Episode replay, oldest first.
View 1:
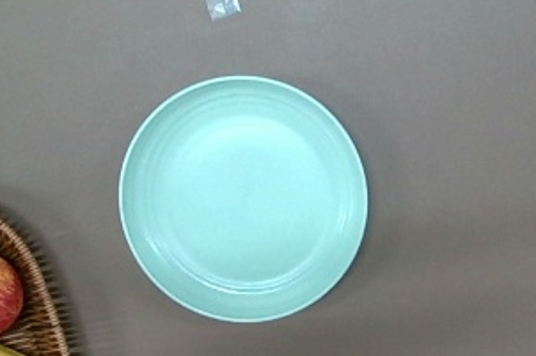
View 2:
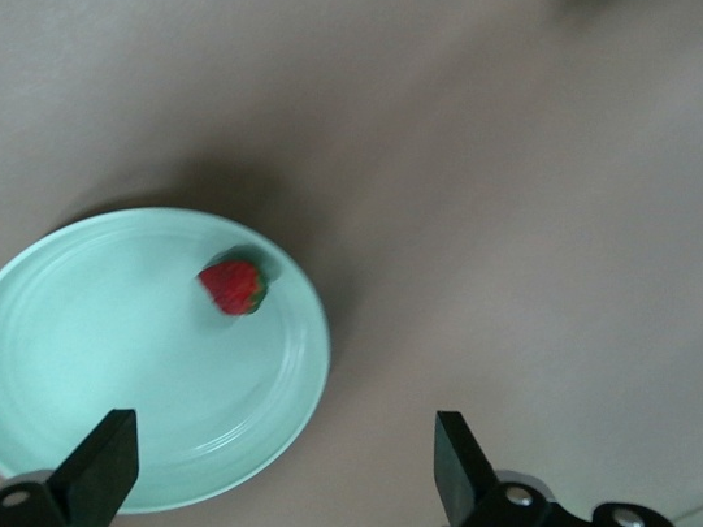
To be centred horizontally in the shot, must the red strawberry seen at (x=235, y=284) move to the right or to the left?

Right

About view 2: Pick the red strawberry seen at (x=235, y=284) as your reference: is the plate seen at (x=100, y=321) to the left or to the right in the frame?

Left

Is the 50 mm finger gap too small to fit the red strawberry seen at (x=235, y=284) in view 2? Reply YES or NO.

NO

